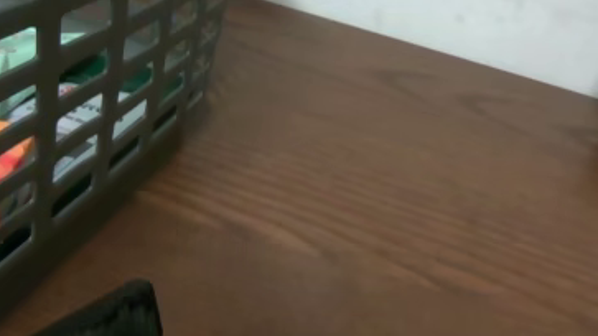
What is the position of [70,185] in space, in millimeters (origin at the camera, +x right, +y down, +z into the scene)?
(-105, 7, 274)

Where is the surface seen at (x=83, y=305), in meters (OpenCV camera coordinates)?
(-0.101, 0.065, 0.284)

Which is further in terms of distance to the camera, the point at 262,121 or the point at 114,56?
the point at 262,121

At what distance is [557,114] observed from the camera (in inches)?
20.53

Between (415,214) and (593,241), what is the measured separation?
0.453 feet

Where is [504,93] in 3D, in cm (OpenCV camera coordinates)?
(21.8, -7.9, 53.8)

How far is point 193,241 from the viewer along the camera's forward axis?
0.33m

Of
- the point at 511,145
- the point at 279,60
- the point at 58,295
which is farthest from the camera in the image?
the point at 279,60

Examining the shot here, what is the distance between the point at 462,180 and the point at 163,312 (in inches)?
9.32

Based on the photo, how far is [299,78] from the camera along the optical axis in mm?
493

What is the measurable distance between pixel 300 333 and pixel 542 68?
0.45m

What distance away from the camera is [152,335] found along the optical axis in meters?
0.10

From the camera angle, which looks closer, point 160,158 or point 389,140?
point 160,158

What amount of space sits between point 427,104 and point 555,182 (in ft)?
0.45

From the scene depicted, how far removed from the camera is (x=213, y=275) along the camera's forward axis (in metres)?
0.31

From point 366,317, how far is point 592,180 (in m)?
0.27

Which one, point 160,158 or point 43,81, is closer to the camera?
point 43,81

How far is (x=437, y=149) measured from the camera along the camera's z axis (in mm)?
438

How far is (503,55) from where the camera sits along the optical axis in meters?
0.58

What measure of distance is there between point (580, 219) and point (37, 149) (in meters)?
0.36

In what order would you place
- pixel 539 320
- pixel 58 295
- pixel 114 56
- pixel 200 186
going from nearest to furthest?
pixel 114 56, pixel 58 295, pixel 539 320, pixel 200 186

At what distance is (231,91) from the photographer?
45.7 cm

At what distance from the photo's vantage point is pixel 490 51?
22.85 inches
